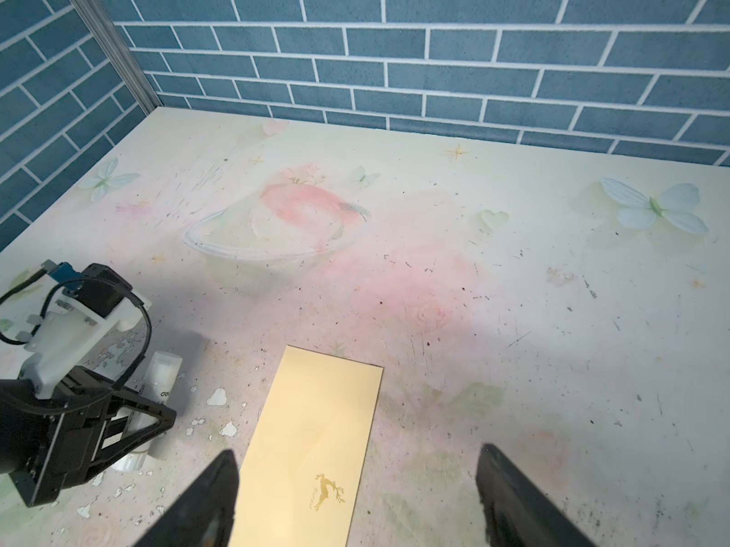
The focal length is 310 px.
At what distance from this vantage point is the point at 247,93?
0.619m

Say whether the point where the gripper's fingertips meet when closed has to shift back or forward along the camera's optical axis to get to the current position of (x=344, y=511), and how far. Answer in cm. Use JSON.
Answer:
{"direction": "forward", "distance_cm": 16.1}

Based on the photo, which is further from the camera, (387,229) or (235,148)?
(235,148)

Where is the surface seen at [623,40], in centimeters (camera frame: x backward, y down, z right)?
(-37.9, -25.2, 29.6)

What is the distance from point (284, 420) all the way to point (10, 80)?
696mm

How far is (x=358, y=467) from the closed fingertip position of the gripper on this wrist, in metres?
0.208

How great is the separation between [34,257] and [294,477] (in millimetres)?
530

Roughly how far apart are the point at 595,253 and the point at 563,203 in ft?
0.255

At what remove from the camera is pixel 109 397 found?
0.227 metres

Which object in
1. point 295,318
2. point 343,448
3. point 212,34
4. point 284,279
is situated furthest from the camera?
point 212,34

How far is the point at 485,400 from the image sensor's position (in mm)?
292

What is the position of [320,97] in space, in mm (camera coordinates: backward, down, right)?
(-571, -298, -81)

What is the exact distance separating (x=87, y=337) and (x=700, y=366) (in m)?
0.526

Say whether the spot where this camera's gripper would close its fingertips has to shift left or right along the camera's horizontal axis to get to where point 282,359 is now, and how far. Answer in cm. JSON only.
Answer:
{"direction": "left", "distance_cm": 8.6}

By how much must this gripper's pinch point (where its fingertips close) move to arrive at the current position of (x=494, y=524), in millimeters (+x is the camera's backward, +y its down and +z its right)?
(11, 8, 39)

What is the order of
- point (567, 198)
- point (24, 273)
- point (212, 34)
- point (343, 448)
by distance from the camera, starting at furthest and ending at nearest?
1. point (212, 34)
2. point (24, 273)
3. point (567, 198)
4. point (343, 448)

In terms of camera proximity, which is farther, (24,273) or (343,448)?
(24,273)

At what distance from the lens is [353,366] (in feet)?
1.052

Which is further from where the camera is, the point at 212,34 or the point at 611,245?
the point at 212,34

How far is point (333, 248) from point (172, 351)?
22.5 cm

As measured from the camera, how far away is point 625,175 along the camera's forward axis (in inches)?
16.83

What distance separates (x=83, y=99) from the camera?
1.960 ft

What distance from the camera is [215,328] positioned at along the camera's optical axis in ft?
1.183

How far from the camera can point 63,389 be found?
218 millimetres

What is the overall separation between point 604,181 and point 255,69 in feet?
1.923

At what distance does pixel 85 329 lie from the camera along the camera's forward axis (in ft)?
0.746

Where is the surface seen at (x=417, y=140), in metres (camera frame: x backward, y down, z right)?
(-0.514, -0.201, 0.084)
